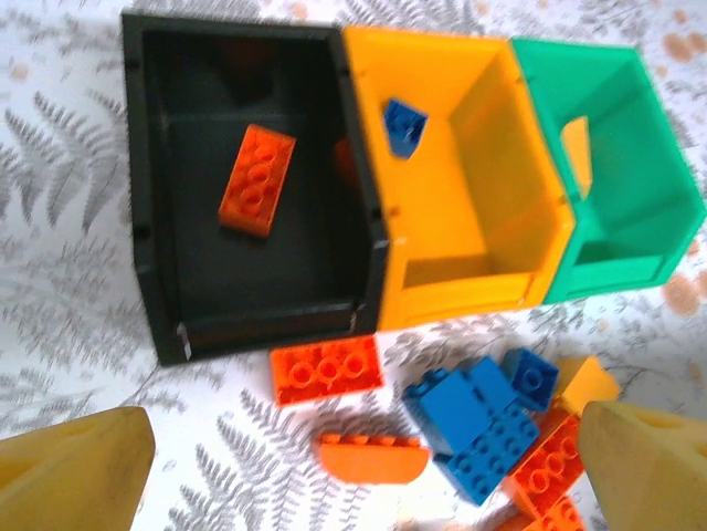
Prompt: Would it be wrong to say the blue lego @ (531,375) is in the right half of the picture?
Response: no

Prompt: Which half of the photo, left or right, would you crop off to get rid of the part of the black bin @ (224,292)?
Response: left

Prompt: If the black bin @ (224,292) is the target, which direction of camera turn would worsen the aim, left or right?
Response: right

